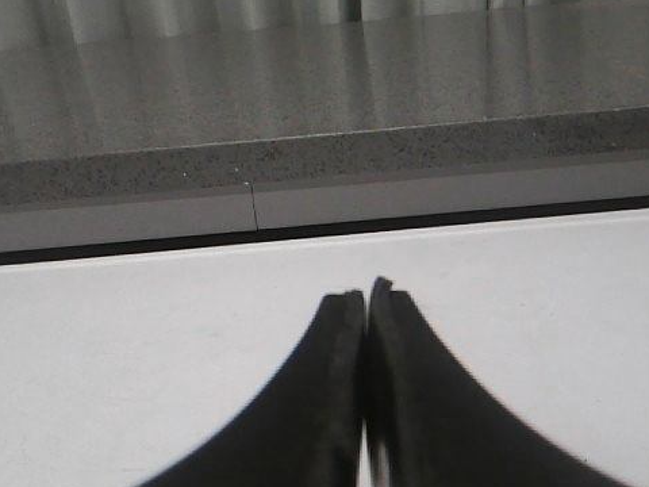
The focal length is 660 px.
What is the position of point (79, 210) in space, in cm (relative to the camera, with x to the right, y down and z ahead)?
(-21.4, -3.0, 59.7)

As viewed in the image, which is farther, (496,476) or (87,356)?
(87,356)

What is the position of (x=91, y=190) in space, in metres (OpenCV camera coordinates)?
(-0.199, -0.047, 0.583)

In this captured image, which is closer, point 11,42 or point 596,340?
point 596,340

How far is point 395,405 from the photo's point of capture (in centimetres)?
8.7

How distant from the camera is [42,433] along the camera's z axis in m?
0.412

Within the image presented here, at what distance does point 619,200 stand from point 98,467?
46.7 centimetres

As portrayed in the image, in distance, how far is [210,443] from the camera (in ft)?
0.246

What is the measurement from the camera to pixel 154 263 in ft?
1.935

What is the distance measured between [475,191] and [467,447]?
1.735 ft

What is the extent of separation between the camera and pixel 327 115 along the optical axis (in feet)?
1.979

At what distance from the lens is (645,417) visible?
36.2 cm

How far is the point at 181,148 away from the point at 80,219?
0.387 ft

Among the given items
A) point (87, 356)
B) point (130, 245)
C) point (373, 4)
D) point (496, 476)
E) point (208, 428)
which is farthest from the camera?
point (373, 4)

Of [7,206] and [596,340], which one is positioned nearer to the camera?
[596,340]

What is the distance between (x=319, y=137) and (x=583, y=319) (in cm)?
25.2

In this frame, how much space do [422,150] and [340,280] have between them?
13.3 cm

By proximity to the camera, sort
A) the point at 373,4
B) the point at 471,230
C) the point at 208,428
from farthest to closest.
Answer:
the point at 373,4, the point at 471,230, the point at 208,428

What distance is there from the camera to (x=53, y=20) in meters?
1.135

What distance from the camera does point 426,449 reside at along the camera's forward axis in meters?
0.072

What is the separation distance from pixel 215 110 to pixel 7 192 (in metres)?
0.197

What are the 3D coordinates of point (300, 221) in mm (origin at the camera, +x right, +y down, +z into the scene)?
(-21, -20, 604)

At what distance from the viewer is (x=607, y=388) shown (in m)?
0.384
